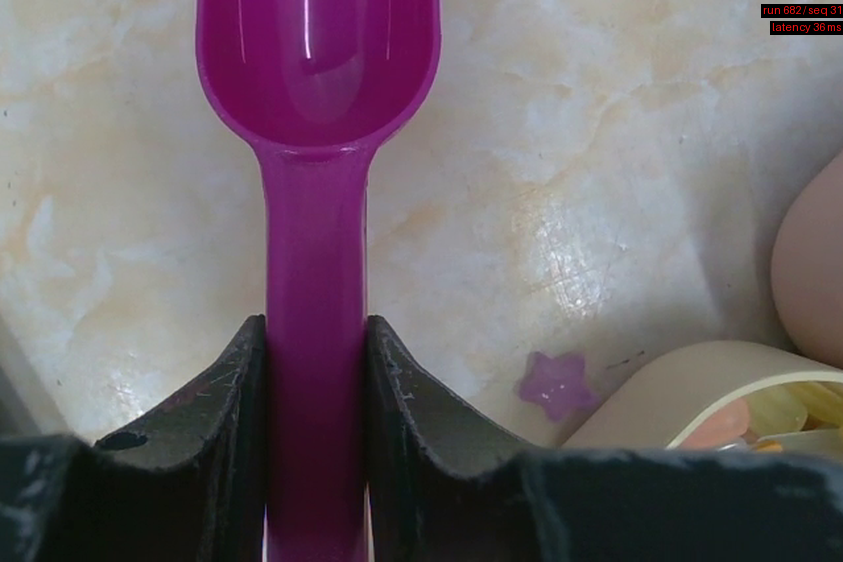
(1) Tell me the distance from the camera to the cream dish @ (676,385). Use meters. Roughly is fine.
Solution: 0.15
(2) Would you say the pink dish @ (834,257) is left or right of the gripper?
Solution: right
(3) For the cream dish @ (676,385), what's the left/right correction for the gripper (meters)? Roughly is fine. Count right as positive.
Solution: 0.09
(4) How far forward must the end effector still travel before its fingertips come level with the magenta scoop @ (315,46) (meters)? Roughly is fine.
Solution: 0.05
